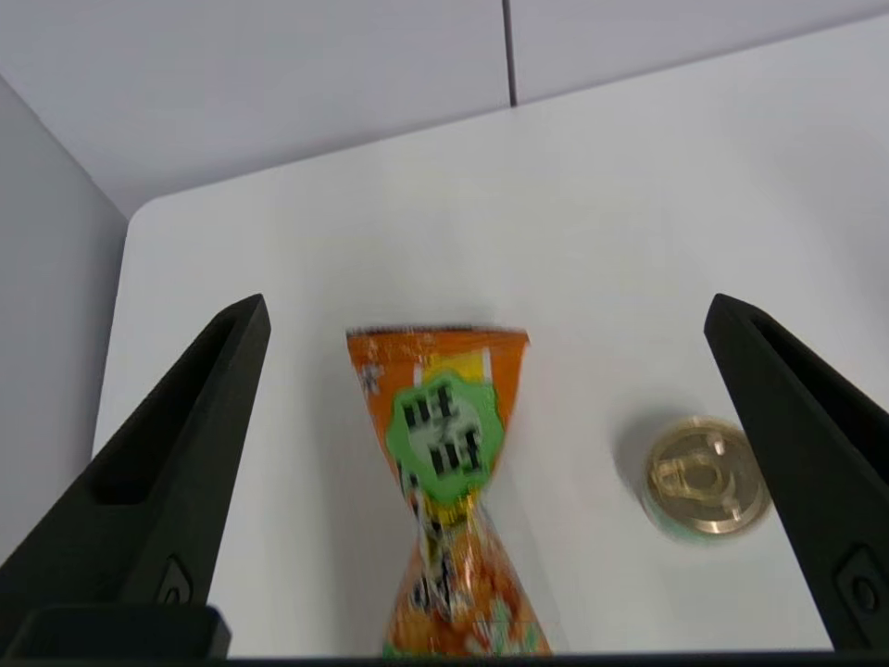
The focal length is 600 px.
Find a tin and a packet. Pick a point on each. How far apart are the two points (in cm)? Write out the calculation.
Tin: pixel (705, 476), depth: about 31.7 cm
Packet: pixel (445, 471), depth: about 29.8 cm
Gap across the image: about 13.8 cm
Depth gap = 31.7 - 29.8 = 1.9 cm
Straight-line distance = sqrt(gap across the image^2 + depth gap^2) = sqrt(13.8^2 + 1.9^2) = 13.9 cm
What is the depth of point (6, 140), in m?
0.424
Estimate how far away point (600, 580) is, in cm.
32.9
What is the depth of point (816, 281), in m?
0.407
